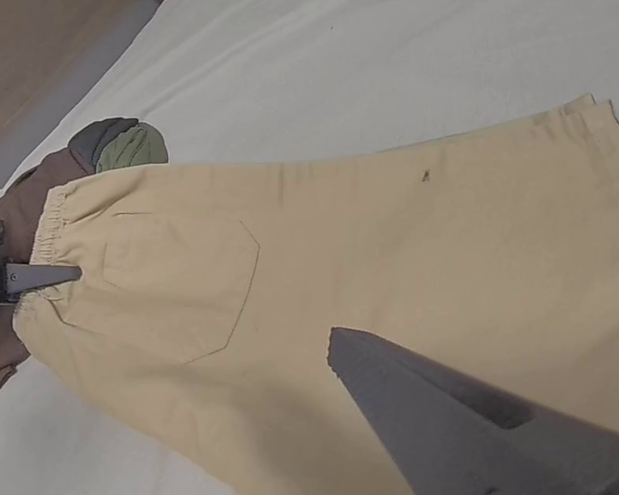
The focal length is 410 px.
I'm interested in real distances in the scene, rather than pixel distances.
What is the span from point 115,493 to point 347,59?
1.544 feet

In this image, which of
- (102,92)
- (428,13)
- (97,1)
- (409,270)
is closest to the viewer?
(409,270)

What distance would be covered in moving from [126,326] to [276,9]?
1.912 ft

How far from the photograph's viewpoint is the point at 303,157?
0.394m

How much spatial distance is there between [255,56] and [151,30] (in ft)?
2.008

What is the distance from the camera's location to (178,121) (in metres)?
0.559

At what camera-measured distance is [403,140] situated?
348 mm

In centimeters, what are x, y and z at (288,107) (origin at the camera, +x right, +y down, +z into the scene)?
(-1.8, -15.6, 45.4)

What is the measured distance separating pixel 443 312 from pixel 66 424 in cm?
31.1

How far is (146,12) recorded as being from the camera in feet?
3.700

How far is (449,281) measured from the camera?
0.257 metres

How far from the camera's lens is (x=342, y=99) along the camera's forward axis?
16.42 inches

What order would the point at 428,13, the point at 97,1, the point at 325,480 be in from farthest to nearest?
the point at 97,1 → the point at 428,13 → the point at 325,480

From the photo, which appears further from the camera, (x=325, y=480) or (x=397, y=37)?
(x=397, y=37)

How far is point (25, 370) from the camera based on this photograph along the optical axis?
37.9cm

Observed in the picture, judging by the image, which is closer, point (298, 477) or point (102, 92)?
point (298, 477)

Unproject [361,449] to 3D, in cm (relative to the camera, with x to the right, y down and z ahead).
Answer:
(3.2, 10.3, 21.8)

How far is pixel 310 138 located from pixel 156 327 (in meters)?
0.231

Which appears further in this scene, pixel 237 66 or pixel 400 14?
pixel 237 66

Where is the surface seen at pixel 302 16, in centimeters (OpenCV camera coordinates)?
(1.0, -34.2, 57.0)

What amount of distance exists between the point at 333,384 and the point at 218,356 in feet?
0.275

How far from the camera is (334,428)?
0.231m

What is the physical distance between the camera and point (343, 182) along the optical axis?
1.061 ft
